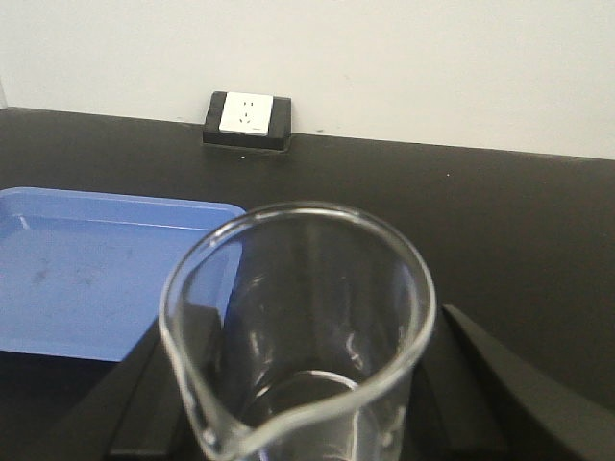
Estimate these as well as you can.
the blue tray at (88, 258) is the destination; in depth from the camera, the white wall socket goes closer
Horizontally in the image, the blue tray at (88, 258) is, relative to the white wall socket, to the left.
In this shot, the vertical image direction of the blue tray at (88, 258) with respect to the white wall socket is down.
